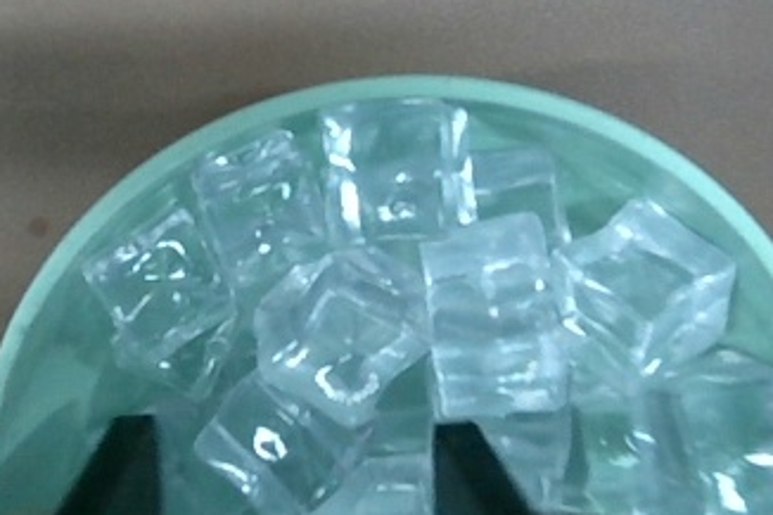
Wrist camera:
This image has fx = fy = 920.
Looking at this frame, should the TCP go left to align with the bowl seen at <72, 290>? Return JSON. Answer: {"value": true}
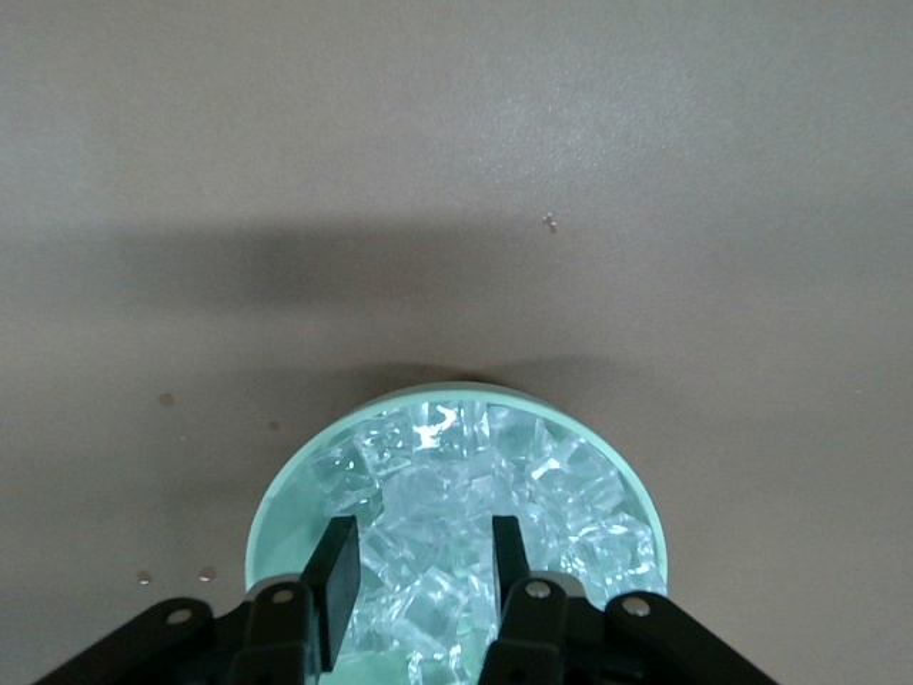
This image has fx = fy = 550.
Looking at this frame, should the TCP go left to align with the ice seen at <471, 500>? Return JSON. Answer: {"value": false}
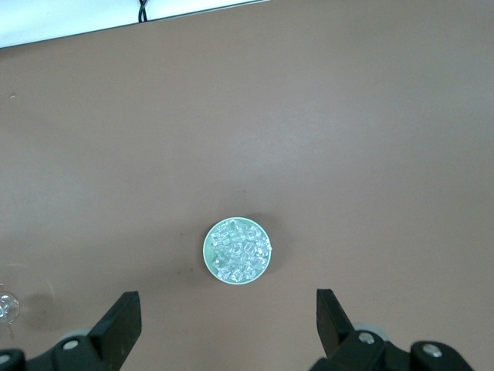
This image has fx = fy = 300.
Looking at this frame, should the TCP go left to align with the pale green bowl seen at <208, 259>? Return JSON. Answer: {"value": true}
